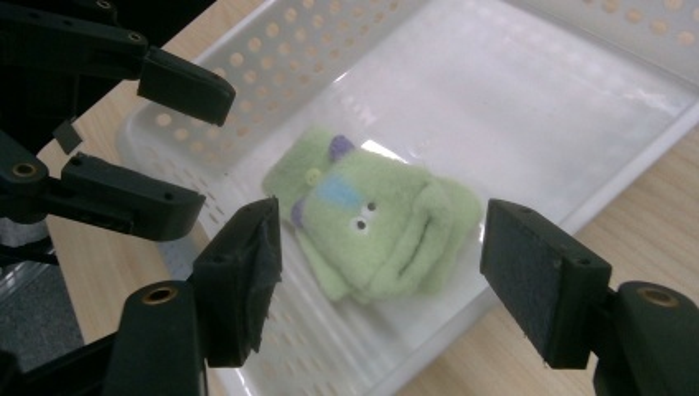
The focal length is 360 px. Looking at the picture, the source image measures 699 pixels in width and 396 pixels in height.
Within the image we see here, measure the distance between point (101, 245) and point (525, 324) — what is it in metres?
0.323

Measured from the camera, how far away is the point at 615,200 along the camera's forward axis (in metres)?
0.196

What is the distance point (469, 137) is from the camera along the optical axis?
23.6 cm

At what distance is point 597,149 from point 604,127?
0.050ft

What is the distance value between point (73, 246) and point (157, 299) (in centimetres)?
30.8

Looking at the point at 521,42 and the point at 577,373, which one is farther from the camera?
the point at 521,42

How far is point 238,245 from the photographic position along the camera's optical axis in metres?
0.073

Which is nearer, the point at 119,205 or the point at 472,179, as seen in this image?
the point at 119,205

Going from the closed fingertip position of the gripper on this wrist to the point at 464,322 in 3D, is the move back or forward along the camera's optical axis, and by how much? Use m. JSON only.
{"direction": "forward", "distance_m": 0.038}

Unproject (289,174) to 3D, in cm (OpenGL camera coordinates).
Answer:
(-3.6, 1.4, -21.6)

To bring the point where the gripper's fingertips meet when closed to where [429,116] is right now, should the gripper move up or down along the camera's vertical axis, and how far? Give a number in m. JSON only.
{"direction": "up", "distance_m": 0.064}

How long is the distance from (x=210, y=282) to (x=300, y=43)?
22.2 cm

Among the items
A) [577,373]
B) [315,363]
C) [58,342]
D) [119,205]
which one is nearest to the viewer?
[119,205]

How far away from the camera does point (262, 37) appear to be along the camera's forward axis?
23.2cm

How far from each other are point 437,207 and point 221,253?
118mm

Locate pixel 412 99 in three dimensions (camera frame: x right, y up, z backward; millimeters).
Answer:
(47, 71, -260)

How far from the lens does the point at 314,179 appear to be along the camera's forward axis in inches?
8.23

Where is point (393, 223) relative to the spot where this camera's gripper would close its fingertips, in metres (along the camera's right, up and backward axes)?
(0.013, -0.006, -0.068)

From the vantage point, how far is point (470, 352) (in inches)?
7.38

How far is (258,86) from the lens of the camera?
0.253 m

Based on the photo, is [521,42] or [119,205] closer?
[119,205]

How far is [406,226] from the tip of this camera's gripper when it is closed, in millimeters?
67

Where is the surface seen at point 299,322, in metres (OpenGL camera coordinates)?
(-0.030, -0.077, -0.220)

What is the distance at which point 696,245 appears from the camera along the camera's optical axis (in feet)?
0.584

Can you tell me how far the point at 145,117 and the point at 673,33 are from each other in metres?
0.312

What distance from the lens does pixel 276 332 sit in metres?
0.222

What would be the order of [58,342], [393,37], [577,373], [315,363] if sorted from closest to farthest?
[577,373], [315,363], [393,37], [58,342]
